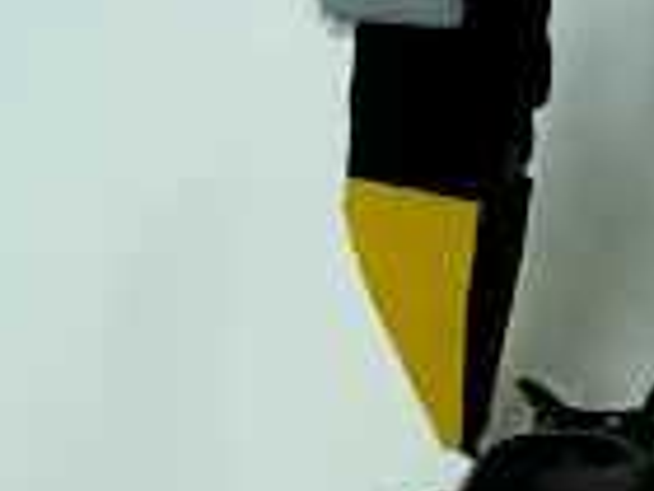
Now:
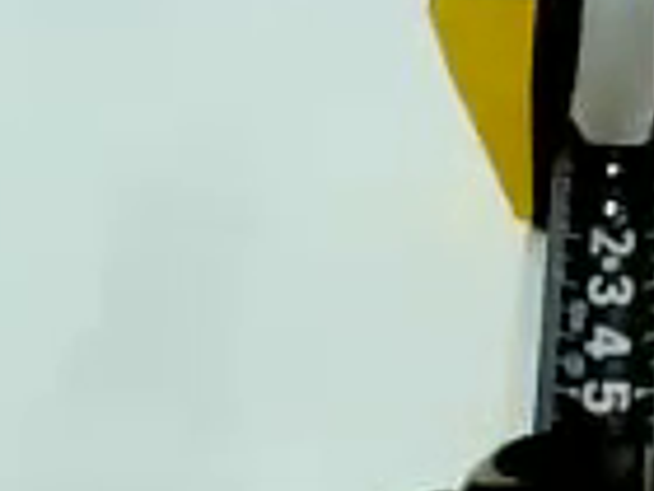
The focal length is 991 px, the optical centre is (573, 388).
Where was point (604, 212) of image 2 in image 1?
moved
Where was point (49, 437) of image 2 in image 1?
[35, 448]
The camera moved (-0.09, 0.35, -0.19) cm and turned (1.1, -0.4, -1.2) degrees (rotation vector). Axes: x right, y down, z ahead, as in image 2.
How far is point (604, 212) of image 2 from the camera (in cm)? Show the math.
Match in image 1: it moved, so can't triangulate
Depth by eye ≈ 18.6 cm
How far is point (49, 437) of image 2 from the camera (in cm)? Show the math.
Match in image 1: (35, 448)
Lens distortion: too large to triangulate
Depth by eye ≈ 19.0 cm
